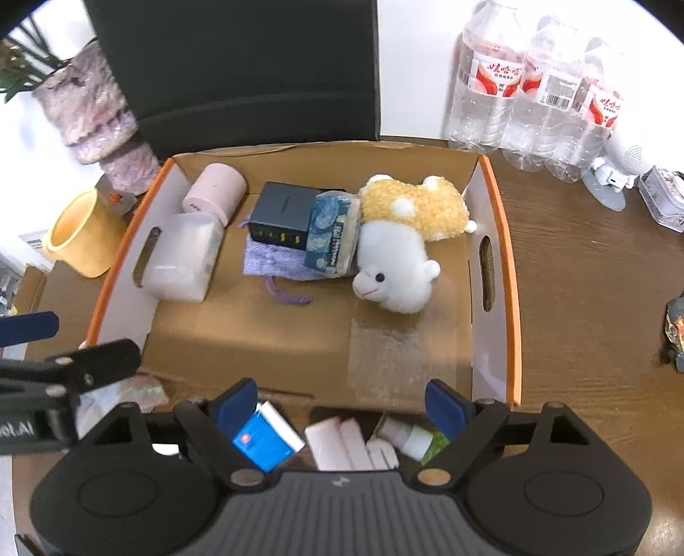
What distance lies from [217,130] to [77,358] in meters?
0.257

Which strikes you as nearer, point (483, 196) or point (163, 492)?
point (163, 492)

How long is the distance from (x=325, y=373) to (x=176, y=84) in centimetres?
29.2

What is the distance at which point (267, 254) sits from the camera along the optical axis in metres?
0.285

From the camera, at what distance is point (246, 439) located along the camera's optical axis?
0.215 m

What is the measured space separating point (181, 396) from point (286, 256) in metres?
0.161

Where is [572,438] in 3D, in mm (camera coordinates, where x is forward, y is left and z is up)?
(68, -66, -37)

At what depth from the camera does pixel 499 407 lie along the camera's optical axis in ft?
0.285

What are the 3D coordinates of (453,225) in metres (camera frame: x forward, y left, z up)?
(0.254, -0.095, 0.071)

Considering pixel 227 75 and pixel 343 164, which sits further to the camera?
pixel 343 164

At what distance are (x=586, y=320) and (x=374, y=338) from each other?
0.716 ft

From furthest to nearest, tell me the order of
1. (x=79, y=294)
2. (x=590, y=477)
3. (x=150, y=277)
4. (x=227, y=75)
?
(x=79, y=294) > (x=150, y=277) > (x=227, y=75) > (x=590, y=477)

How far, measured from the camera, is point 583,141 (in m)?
0.270

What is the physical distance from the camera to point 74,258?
0.907 ft

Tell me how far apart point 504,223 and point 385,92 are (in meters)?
0.231

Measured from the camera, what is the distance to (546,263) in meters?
0.278

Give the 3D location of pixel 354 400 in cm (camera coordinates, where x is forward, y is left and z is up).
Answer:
(23.8, -0.9, -7.1)

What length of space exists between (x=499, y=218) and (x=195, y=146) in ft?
0.989

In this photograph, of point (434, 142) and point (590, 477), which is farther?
point (434, 142)

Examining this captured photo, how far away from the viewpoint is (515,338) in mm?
178

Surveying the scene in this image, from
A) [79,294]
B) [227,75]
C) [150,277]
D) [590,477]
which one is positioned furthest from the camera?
[79,294]

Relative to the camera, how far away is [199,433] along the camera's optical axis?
0.231ft

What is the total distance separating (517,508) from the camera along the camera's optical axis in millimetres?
42
